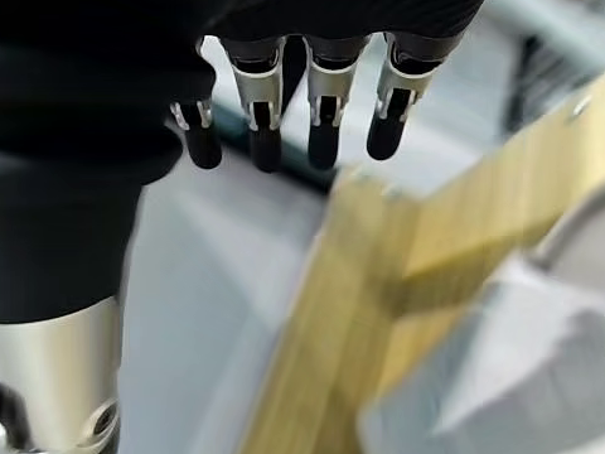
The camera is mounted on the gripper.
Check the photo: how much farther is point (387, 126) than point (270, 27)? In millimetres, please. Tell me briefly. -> Approximately 76 mm.
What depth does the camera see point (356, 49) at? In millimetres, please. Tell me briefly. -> The camera is 120 mm from point (356, 49).
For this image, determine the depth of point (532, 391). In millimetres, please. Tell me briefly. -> Roughly 193 mm.
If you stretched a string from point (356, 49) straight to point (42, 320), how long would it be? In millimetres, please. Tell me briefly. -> Just about 105 mm.
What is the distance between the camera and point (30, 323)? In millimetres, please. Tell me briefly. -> 61 mm, roughly.
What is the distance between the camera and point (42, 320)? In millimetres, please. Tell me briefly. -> Depth: 62 mm.
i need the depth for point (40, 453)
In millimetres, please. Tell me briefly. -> Roughly 75 mm.
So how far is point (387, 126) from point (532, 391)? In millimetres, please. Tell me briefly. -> Roughly 147 mm.
